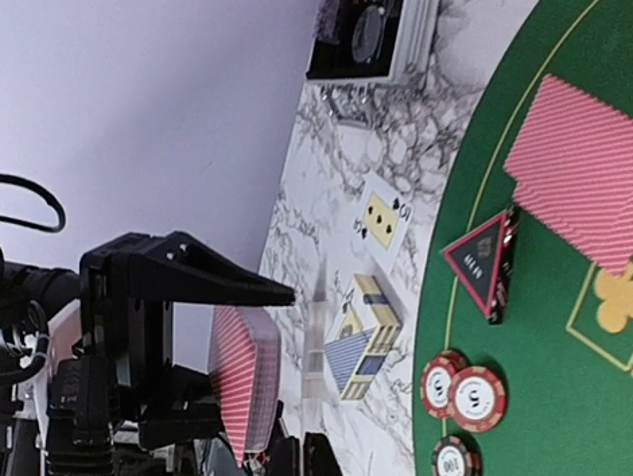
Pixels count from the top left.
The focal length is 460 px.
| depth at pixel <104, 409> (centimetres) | 14.1 |
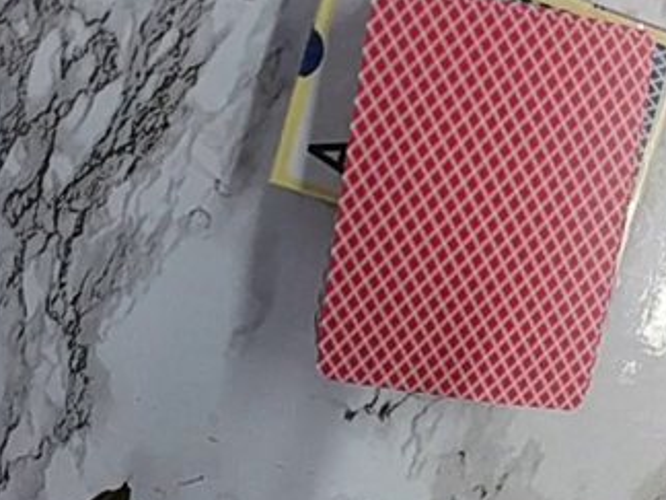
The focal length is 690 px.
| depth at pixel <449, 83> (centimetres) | 14.2 |
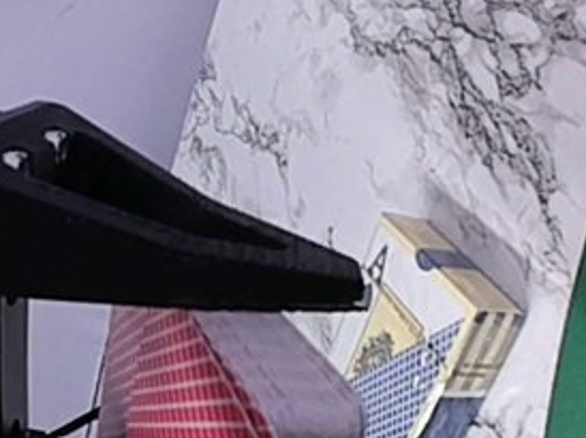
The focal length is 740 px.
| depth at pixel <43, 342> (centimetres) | 66.9 |
